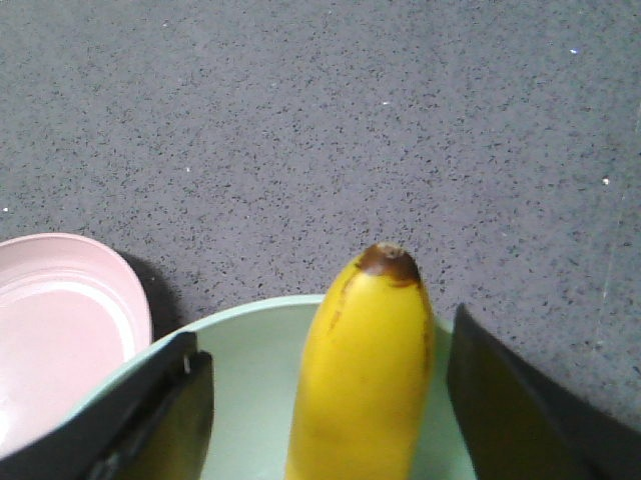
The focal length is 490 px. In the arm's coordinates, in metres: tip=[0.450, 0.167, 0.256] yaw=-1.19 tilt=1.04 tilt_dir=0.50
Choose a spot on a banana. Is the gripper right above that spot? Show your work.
Banana: pixel (368, 354)
Going straight down, the gripper lands at: (342, 387)
Error right in the picture ≈ 0.008 m
Error up in the picture ≈ 0.006 m
Picture right, in the arm's axes = (cos(yaw), sin(yaw)) = (cos(-1.19), sin(-1.19)) = (0.372, -0.928)
Picture up, in the arm's axes = (-sin(yaw), cos(yaw)) = (0.928, 0.372)
Move = error right × picture right + error up × picture up = 0.008 × (0.372, -0.928) + 0.006 × (0.928, 0.372) = (0.009, -0.005) m
Goal = tip + move = (0.450, 0.167) + (0.009, -0.005) = (0.459, 0.162) m
Distance to move = √(0.009² + (-0.005)²) = 0.010 m
Lined up (within 0.02 m)? 0.010 < 0.02, so yes
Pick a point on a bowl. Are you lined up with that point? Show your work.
Bowl: pixel (254, 340)
Going straight down, the gripper lands at: (342, 387)
Error right in the picture ≈ -0.037 m
Error up in the picture ≈ 0.033 m
Picture right, in the arm's axes = (cos(yaw), sin(yaw)) = (cos(-1.19), sin(-1.19)) = (0.372, -0.928)
Picture up, in the arm's axes = (-sin(yaw), cos(yaw)) = (0.928, 0.372)
Move = error right × picture right + error up × picture up = -0.037 × (0.372, -0.928) + 0.033 × (0.928, 0.372) = (0.017, 0.047) m
Goal = tip + move = (0.450, 0.167) + (0.017, 0.047) = (0.467, 0.214) m
Distance to move = √(0.017² + 0.047²) = 0.050 m
Lined up (within 0.02 m)? 0.050 ≥ 0.02, so no
